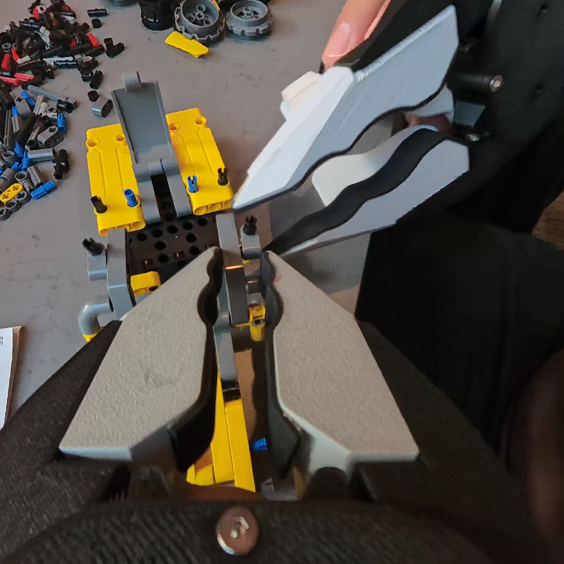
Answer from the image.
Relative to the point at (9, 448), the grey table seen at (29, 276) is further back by 12.4 cm.
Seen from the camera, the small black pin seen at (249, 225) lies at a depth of 14.6 cm.
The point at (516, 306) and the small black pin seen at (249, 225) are 27.0 cm apart.
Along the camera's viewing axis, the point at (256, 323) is 16.2 cm out.
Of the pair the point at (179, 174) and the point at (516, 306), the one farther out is the point at (516, 306).
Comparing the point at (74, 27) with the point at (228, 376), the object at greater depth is the point at (74, 27).
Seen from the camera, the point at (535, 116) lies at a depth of 16.8 cm.
